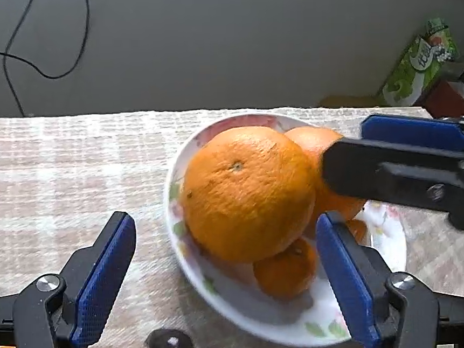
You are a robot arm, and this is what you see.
**Which one, the small glossy dark fruit at pixel (172, 347) or the big orange at pixel (247, 196), is not the rightmost of the two?
[A] the big orange
[B] the small glossy dark fruit**
B

**Is more or less of the pink-beige checked cloth at pixel (5, 199) found on the photo's right half than on its left half?
[A] less
[B] more**
A

**Which side of the small glossy dark fruit at pixel (172, 347) needs a block so the big orange at pixel (247, 196) can't slide sideways into it, left or right, from the camera's view?
[A] left
[B] right**
B

